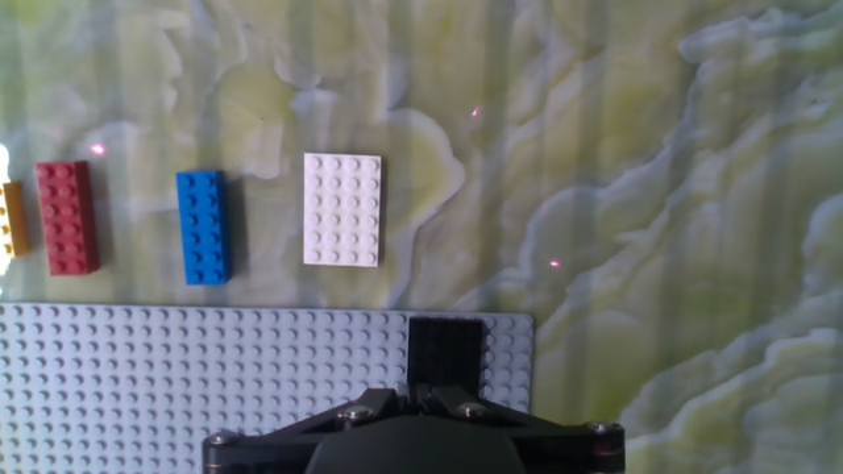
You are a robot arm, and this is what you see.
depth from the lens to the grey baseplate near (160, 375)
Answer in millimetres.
267 millimeters.
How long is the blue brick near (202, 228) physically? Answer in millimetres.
47 millimeters.
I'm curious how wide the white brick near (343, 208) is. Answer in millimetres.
34 millimeters.
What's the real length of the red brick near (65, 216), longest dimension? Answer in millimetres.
46 millimeters.
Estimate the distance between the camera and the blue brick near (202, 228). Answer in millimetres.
246 millimeters.
